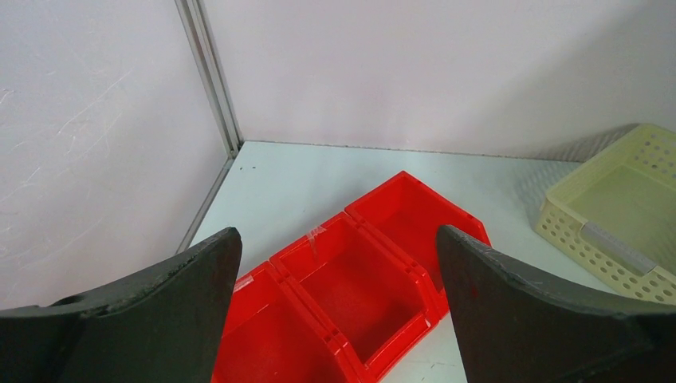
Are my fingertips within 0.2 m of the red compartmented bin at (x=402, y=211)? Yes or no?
no

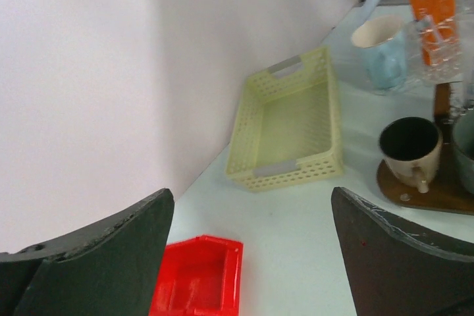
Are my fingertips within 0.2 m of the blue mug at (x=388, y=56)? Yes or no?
no

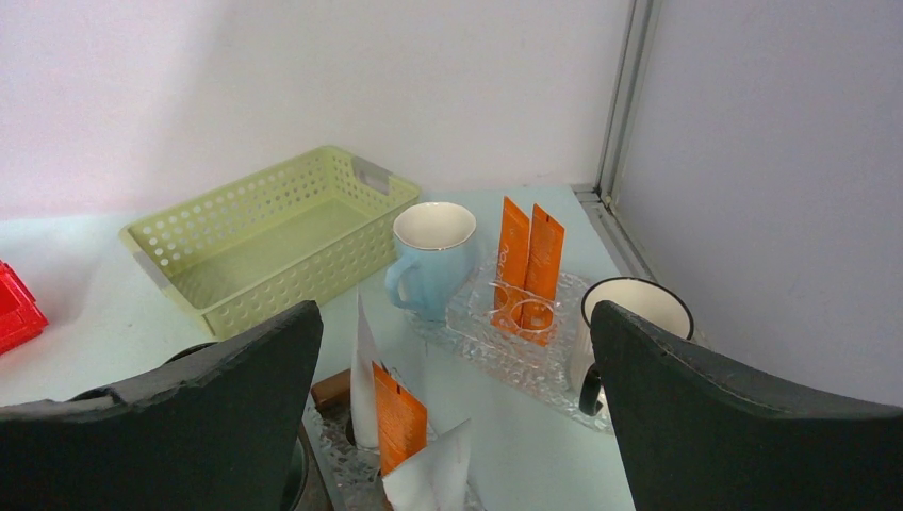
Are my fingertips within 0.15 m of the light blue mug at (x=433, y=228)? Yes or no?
no

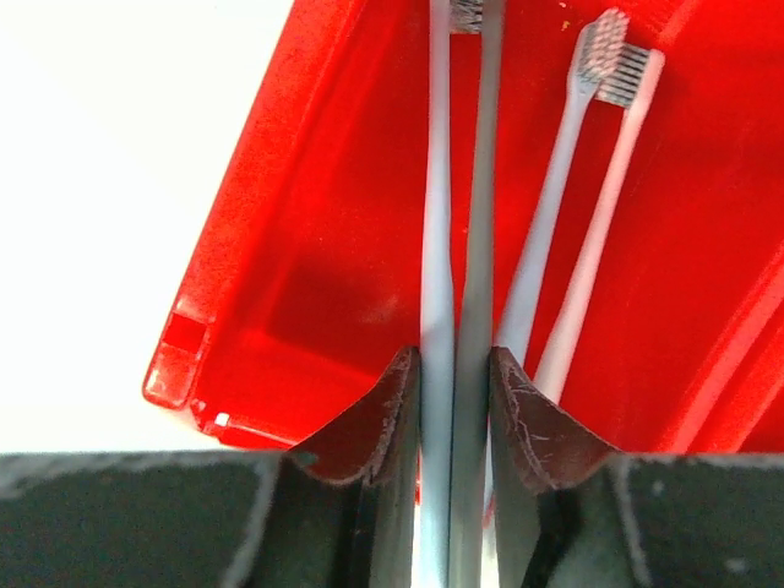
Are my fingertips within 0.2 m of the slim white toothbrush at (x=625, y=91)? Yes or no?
yes

